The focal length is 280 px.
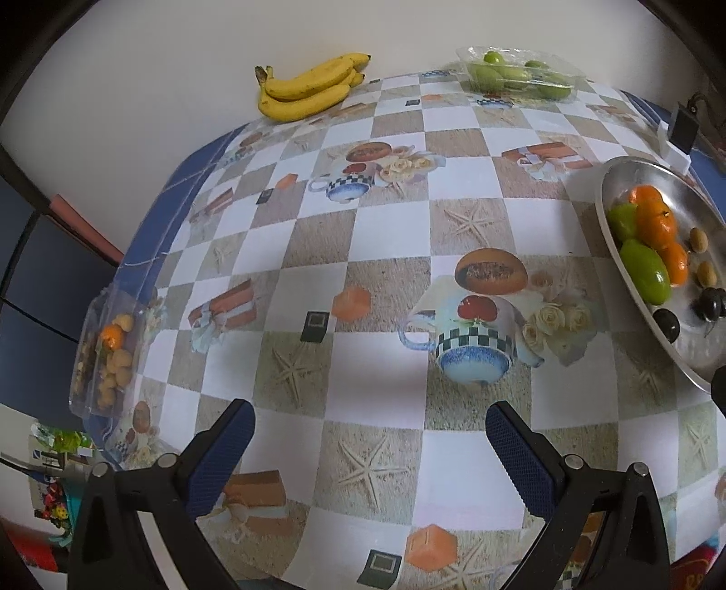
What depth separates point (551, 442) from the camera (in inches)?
5.03

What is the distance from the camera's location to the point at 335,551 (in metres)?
0.134

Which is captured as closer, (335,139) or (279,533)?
(279,533)

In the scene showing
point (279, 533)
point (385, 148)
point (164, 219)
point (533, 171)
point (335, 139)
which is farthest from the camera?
point (164, 219)

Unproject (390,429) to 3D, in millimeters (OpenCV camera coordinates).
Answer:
(14, 68, 162)

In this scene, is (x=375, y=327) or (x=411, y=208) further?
(x=411, y=208)

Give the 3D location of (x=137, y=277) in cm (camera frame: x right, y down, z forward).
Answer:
(-40.4, -7.5, 36.2)

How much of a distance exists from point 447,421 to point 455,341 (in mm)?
50

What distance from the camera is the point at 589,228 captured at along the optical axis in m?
0.168

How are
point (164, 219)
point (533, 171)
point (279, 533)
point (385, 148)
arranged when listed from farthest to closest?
1. point (164, 219)
2. point (385, 148)
3. point (533, 171)
4. point (279, 533)

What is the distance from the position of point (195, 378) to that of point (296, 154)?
0.302 m

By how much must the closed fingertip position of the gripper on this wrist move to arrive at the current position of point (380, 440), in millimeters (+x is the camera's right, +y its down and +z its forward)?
(8, 40, 31)

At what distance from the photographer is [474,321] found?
0.564ft

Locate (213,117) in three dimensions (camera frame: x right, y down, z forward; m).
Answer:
(-0.367, -0.480, 0.455)

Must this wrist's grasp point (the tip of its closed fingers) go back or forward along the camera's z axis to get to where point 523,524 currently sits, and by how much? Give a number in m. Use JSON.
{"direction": "back", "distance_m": 0.020}

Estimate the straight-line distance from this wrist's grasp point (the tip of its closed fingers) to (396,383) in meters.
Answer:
0.046

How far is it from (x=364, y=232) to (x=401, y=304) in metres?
0.078

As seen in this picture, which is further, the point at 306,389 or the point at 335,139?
the point at 335,139

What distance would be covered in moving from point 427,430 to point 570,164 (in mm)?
283

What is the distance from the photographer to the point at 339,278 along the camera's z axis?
8.58 inches

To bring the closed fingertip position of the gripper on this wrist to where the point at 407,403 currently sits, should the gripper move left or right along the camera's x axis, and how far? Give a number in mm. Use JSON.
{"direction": "right", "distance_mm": 25}

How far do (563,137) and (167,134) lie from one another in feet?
2.807

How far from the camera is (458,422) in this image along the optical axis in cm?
15.2

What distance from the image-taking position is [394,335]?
185 millimetres

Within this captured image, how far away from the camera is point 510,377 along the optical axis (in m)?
0.152

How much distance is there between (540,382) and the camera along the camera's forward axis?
0.474 ft

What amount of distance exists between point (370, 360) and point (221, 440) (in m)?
0.119
